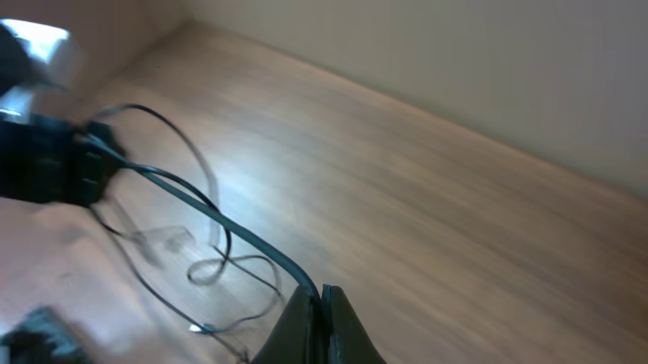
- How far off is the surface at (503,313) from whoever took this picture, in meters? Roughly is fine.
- 0.51m
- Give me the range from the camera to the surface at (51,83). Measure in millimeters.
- 247mm
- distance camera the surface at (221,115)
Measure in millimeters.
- 766mm
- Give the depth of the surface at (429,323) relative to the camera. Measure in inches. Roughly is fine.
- 20in
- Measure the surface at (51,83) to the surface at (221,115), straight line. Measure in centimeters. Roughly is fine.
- 53cm
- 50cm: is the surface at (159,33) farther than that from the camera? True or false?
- True
